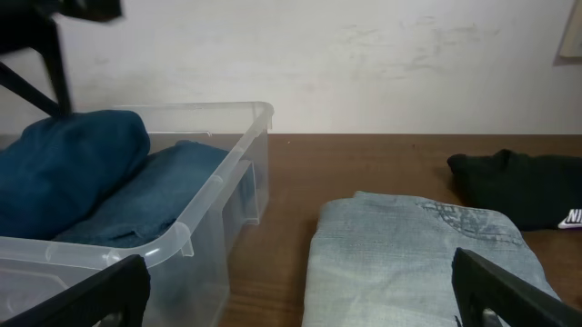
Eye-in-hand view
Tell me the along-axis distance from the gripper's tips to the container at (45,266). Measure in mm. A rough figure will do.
82 millimetres
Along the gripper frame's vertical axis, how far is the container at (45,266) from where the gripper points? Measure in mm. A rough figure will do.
down by 80 millimetres
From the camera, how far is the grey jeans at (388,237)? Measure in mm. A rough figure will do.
273 millimetres
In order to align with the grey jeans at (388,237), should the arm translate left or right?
right
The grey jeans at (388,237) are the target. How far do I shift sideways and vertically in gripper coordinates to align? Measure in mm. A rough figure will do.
right by 92 millimetres, then down by 106 millimetres
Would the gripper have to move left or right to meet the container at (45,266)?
left
